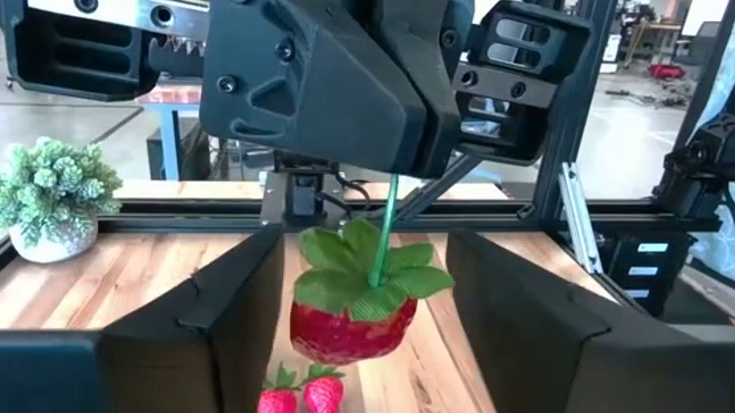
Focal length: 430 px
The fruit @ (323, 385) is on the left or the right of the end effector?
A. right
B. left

B

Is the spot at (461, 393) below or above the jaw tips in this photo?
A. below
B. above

A

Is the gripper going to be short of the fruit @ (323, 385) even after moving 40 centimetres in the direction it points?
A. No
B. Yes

A

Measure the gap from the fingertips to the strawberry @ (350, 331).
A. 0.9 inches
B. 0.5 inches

A

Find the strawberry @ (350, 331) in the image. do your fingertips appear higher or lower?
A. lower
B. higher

B

